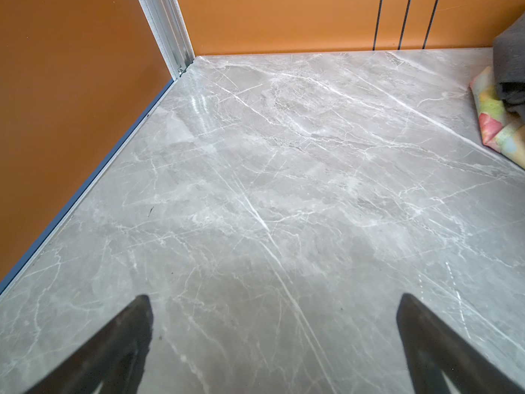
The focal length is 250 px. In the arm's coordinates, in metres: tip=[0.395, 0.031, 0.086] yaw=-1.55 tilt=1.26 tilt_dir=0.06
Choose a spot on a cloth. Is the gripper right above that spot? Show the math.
Cloth: pixel (507, 137)
Spot straight below the gripper: (289, 356)
Gap right in the image ≈ 0.189 m
Gap up in the image ≈ 0.132 m
Image right, in the arm's axes = (cos(yaw), sin(yaw)) = (cos(-1.55), sin(-1.55)) = (0.021, -1.000)
Image up, in the arm's axes = (-sin(yaw), cos(yaw)) = (1.000, 0.021)
Move = gap right × image right + gap up × image up = 0.189 × (0.021, -1.000) + 0.132 × (1.000, 0.021) = (0.136, -0.186) m
Target = tip + move = (0.395, 0.031) + (0.136, -0.186) = (0.531, -0.155) m
Length of the move = √(0.136² + (-0.186)²) = 0.230 m
Lined up (within 0.02 m)? 0.230 ≥ 0.02, so no
